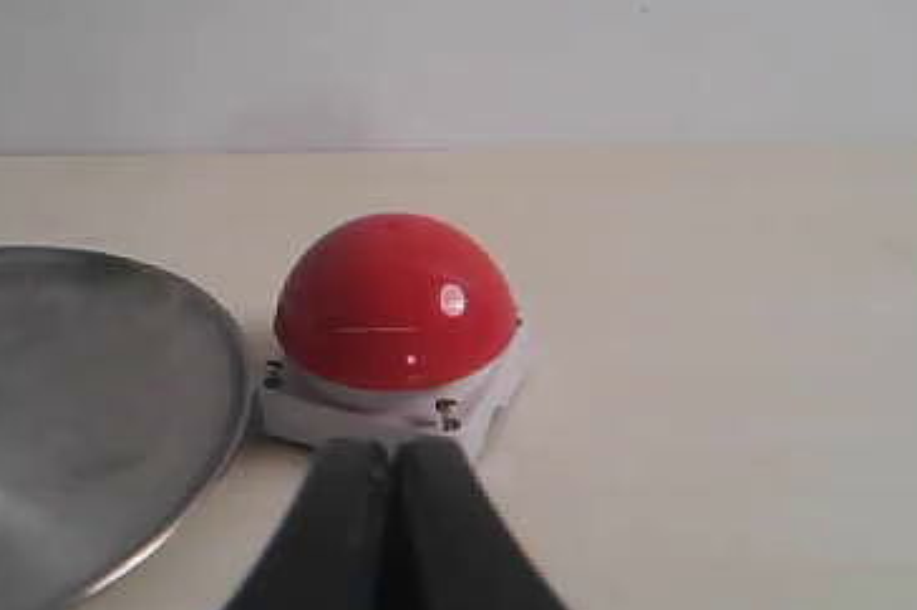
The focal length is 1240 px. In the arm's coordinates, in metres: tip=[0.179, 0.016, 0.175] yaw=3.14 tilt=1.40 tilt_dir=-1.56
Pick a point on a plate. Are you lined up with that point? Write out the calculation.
Plate: pixel (165, 512)
Where the gripper would land if it went straight down: below the image
Error right in the image ≈ -0.085 m
Error up in the image ≈ 0.231 m
Image right, in the arm's axes = (cos(yaw), sin(yaw)) = (cos(3.14), sin(3.14)) = (-1.000, 0.002)
Image up, in the arm's axes = (-sin(yaw), cos(yaw)) = (-0.002, -1.000)
Move = error right · image right + error up · image up = -0.085 · (-1.000, 0.002) + 0.231 · (-0.002, -1.000) = (0.085, -0.231) m
New position = tip + move = (0.179, 0.016) + (0.085, -0.231) = (0.264, -0.215) m
Distance to move = √(0.085² + (-0.231)²) = 0.246 m
Lined up (within 0.02 m)? 0.246 ≥ 0.02, so no
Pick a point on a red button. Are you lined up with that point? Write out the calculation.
Red button: pixel (394, 301)
Where the gripper would land if it went straight down: below the image
Error right in the image ≈ -0.002 m
Error up in the image ≈ 0.281 m
Image right, in the arm's axes = (cos(yaw), sin(yaw)) = (cos(3.14), sin(3.14)) = (-1.000, 0.002)
Image up, in the arm's axes = (-sin(yaw), cos(yaw)) = (-0.002, -1.000)
Move = error right · image right + error up · image up = -0.002 · (-1.000, 0.002) + 0.281 · (-0.002, -1.000) = (0.001, -0.281) m
New position = tip + move = (0.179, 0.016) + (0.001, -0.281) = (0.180, -0.265) m
Distance to move = √(0.001² + (-0.281)²) = 0.281 m
Lined up (within 0.02 m)? 0.281 ≥ 0.02, so no
